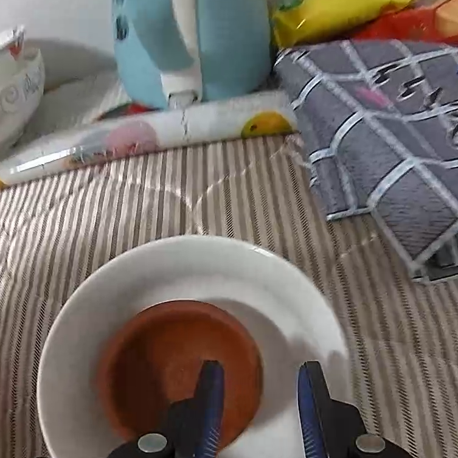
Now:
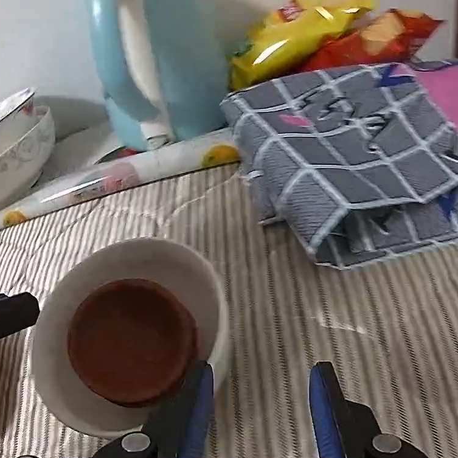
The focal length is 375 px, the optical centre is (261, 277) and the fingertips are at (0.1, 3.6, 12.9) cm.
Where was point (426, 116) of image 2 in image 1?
out of view
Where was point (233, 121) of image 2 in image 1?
[296, 85]
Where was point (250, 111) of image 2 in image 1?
[323, 76]
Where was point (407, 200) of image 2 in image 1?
out of view
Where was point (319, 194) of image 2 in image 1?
[430, 198]
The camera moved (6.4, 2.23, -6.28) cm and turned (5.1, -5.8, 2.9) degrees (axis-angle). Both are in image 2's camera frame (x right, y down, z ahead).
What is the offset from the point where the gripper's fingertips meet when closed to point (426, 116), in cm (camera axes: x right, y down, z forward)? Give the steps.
Match in image 1: out of view, so can't triangulate
Estimated depth ≈ 27.5 cm
Right of the camera ≈ 13.9 cm
Down from the camera ≈ -13.7 cm
From the fingertips = (right, down, depth) − fingertips = (13.9, -13.7, 27.5) − (0.1, 3.6, 12.9) = (13.8, -17.3, 14.6) cm
Between the fingers? no
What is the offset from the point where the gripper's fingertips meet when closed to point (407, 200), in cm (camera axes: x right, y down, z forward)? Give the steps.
Match in image 1: out of view, so can't triangulate
Estimated depth ≈ 24.5 cm
Right of the camera ≈ 10.2 cm
Down from the camera ≈ -5.4 cm
From the fingertips = (right, down, depth) − fingertips = (10.2, -5.4, 24.5) − (0.1, 3.6, 12.9) = (10.1, -9.0, 11.6) cm
Between the fingers? no
